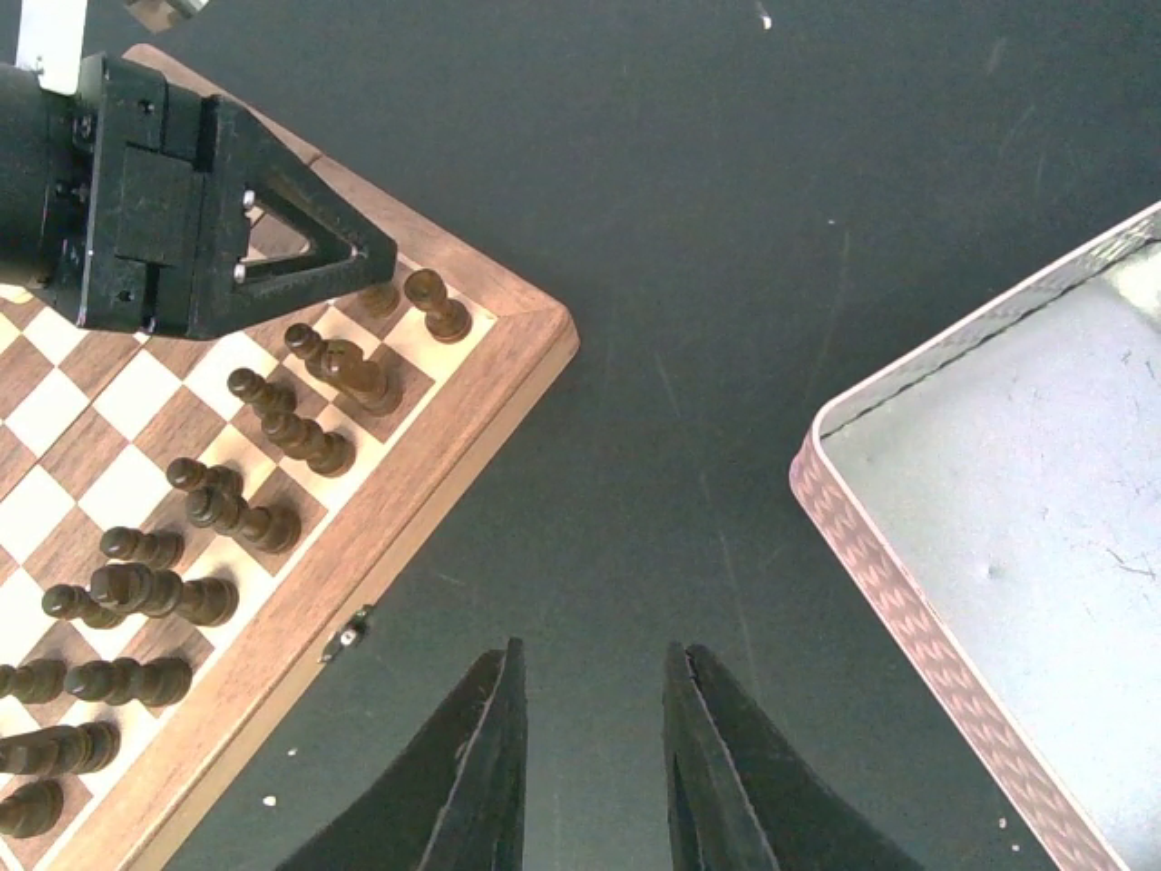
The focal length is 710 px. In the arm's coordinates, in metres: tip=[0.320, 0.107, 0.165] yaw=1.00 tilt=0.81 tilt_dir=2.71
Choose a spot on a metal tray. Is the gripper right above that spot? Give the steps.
Metal tray: pixel (982, 481)
Where the gripper would land: (656, 689)
Gap right in the image: about 0.115 m
Gap up in the image: about 0.068 m
Image right, in the arm's axes = (cos(yaw), sin(yaw)) = (cos(1.00), sin(1.00)) = (0.540, 0.841)
Image up, in the arm's axes = (-sin(yaw), cos(yaw)) = (-0.841, 0.540)
Move = gap right * image right + gap up * image up = 0.115 * (0.540, 0.841) + 0.068 * (-0.841, 0.540) = (0.005, 0.133) m
Target = tip + move = (0.320, 0.107) + (0.005, 0.133) = (0.325, 0.240) m
Distance to move = sqrt(0.005^2 + 0.133^2) = 0.133 m
Lined up (within 0.02 m)? 0.133 >= 0.02, so no
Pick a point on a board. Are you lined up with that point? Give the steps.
Board: pixel (98, 407)
Where the gripper would land: (656, 689)
Gap right in the image: about -0.223 m
Gap up in the image: about 0.107 m
Image right, in the arm's axes = (cos(yaw), sin(yaw)) = (cos(1.00), sin(1.00)) = (0.540, 0.841)
Image up, in the arm's axes = (-sin(yaw), cos(yaw)) = (-0.841, 0.540)
Move = gap right * image right + gap up * image up = -0.223 * (0.540, 0.841) + 0.107 * (-0.841, 0.540) = (-0.210, -0.130) m
Target = tip + move = (0.320, 0.107) + (-0.210, -0.130) = (0.110, -0.023) m
Distance to move = sqrt((-0.210)^2 + (-0.130)^2) = 0.247 m
Lined up (within 0.02 m)? 0.247 >= 0.02, so no
